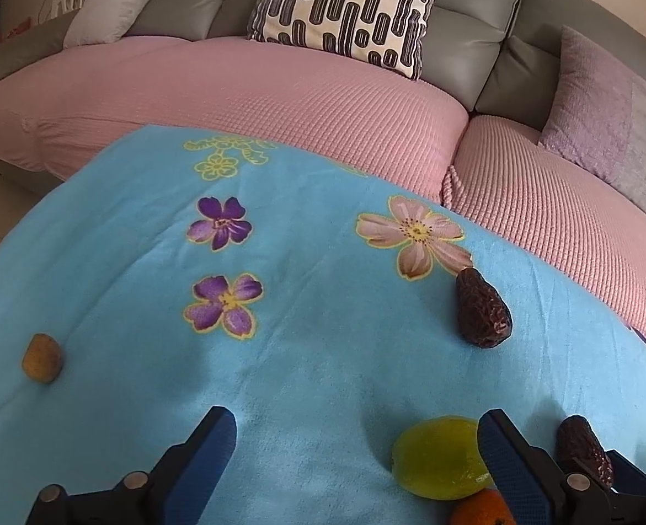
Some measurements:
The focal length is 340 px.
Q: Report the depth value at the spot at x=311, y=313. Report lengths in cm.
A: 18.0 centimeters
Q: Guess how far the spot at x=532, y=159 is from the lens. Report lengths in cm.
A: 44.8 centimeters
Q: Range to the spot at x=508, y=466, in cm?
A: 7.4 centimeters
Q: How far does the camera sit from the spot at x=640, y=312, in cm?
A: 26.1 centimeters
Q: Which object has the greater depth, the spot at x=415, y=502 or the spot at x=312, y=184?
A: the spot at x=312, y=184
